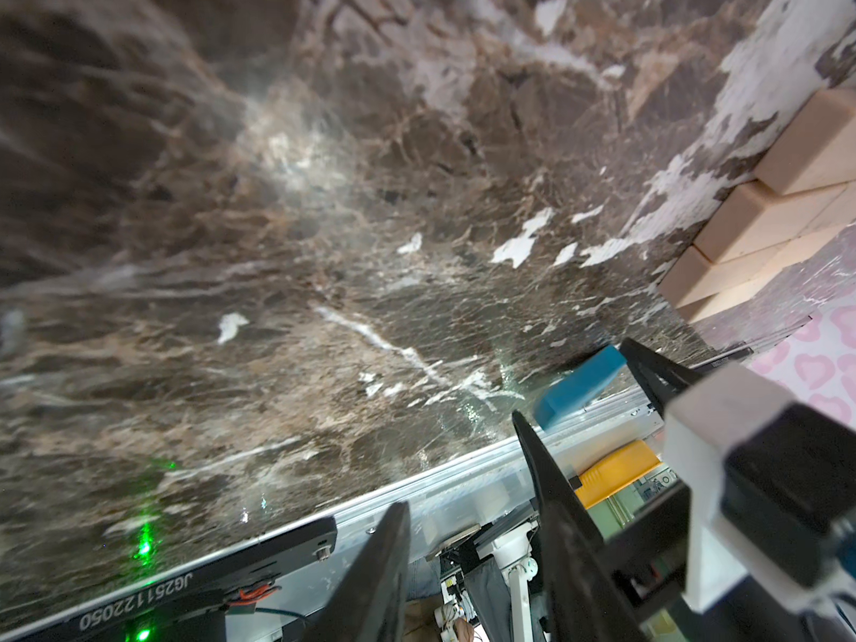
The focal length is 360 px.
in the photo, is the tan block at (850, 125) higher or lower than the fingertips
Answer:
higher
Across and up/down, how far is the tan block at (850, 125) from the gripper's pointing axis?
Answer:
right: 12.3 centimetres, up: 8.8 centimetres
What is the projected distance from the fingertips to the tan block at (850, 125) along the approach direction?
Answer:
7.0 centimetres
